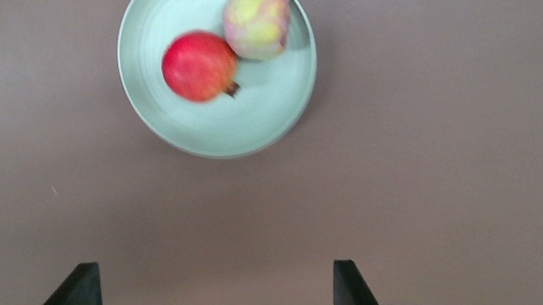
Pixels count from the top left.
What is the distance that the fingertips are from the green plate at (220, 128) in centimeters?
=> Around 32.6 cm
